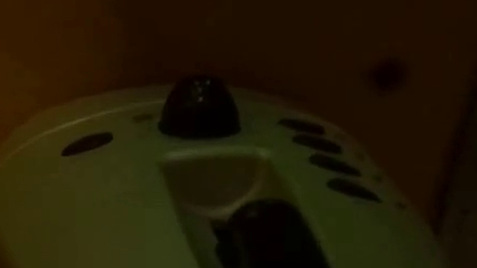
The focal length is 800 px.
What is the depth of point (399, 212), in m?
0.225
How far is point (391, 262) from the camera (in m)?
0.196
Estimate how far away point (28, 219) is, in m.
0.231
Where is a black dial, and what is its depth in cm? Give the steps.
Position in the image: (200, 109)
Edges: (163, 107), (236, 107)
Size in the image = 236 − 163 = 73 px
Real size ≈ 2.4 cm
Depth = focal length × real size / size in the image = 800 × 2.4 / 73 = 26.3 cm
